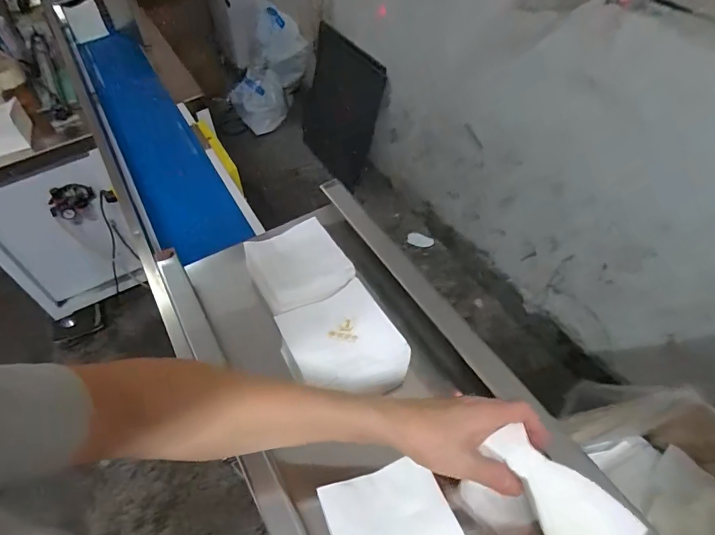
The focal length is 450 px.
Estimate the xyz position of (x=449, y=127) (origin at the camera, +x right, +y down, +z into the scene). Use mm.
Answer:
(331, -515, 1780)

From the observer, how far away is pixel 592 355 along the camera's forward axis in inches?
55.06

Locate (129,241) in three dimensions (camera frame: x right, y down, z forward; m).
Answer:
(-0.796, -0.086, 1.492)

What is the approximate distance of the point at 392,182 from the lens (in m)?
2.042

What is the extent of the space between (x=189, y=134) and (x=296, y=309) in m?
0.991

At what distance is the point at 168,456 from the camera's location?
34.6cm

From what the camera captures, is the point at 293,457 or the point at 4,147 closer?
the point at 293,457

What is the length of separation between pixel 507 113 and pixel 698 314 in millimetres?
814

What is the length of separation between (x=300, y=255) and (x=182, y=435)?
301mm

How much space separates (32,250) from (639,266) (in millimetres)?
1813

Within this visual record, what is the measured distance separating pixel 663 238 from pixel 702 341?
25.4 cm

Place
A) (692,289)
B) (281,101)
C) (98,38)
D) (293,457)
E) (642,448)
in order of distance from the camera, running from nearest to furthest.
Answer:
(293,457)
(642,448)
(692,289)
(98,38)
(281,101)

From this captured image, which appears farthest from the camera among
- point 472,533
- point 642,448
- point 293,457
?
point 642,448

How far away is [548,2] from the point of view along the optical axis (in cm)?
128.4

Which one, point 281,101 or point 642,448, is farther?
point 281,101

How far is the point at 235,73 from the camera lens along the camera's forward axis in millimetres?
2578

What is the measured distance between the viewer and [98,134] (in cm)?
126.4

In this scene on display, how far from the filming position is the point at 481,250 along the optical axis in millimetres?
1738

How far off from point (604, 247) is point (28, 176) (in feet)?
5.425

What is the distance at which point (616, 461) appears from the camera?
0.793 m

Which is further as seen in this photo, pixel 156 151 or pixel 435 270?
pixel 435 270

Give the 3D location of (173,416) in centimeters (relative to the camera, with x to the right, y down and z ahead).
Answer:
(-14.6, 11.8, 33.1)

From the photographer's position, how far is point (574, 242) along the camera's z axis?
4.492ft
